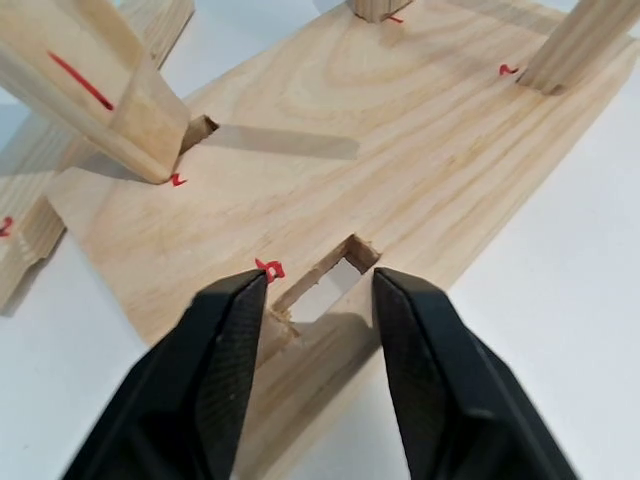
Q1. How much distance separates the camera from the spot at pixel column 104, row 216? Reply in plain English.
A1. The camera sees the spot at pixel column 104, row 216 at a depth of 4.7 inches.

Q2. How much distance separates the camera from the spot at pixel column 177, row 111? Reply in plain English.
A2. The camera sees the spot at pixel column 177, row 111 at a depth of 5.0 inches.

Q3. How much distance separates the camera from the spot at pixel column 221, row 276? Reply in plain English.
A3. The camera sees the spot at pixel column 221, row 276 at a depth of 4.2 inches.

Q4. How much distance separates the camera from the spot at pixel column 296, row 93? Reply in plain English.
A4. The camera sees the spot at pixel column 296, row 93 at a depth of 5.8 inches.

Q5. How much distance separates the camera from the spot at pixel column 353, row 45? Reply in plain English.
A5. The camera sees the spot at pixel column 353, row 45 at a depth of 6.4 inches.

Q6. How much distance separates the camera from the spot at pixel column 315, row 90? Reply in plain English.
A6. The camera sees the spot at pixel column 315, row 90 at a depth of 5.8 inches.

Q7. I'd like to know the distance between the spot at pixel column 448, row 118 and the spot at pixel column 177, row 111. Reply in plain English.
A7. distance from the spot at pixel column 448, row 118 to the spot at pixel column 177, row 111 is roughly 4.6 inches

